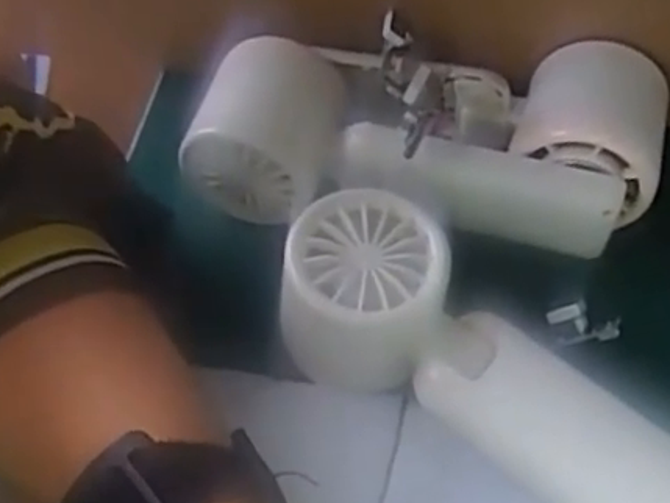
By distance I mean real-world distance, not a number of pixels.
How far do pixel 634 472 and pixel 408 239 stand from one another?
103 mm

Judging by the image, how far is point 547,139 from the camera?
342 mm

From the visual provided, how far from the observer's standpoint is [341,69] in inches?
14.87

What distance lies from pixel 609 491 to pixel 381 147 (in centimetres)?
14.8

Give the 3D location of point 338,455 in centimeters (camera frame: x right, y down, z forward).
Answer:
(0.1, 6.9, 31.1)

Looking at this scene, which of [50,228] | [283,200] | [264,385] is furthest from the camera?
[283,200]

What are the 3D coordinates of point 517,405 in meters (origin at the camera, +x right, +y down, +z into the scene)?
(0.059, 0.050, 0.296)

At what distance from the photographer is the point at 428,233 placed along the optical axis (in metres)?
0.310

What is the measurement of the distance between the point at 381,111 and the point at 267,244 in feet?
0.243

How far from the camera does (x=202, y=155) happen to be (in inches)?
13.96

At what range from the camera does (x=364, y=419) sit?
32.1cm

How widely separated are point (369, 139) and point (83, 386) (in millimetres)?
146

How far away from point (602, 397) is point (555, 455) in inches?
1.00

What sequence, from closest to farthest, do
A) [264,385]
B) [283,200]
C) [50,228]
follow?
[50,228] → [264,385] → [283,200]

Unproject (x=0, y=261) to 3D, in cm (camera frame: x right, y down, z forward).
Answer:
(-10.4, 0.3, 28.4)

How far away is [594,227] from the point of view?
347 millimetres

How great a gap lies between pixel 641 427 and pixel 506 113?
13.6 centimetres

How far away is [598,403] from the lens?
0.297 metres

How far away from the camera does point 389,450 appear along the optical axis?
0.315 meters

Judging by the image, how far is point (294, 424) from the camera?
31.8 cm

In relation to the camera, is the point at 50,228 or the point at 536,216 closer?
the point at 50,228

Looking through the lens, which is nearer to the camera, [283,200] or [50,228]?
[50,228]
